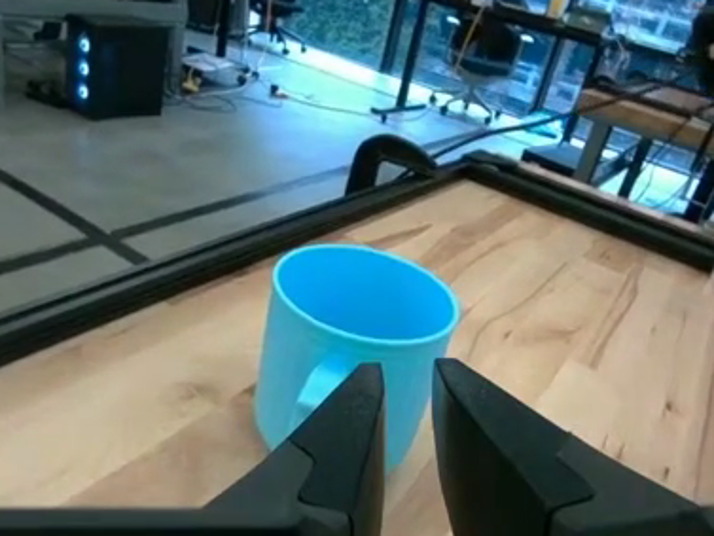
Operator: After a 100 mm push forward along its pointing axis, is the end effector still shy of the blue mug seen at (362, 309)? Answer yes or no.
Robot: yes
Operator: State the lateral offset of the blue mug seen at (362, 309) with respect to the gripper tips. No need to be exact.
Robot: left 4 mm
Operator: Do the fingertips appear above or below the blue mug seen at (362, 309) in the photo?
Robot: below
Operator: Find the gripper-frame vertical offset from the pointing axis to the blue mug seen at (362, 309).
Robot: down 70 mm
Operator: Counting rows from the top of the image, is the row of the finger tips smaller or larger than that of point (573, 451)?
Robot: smaller
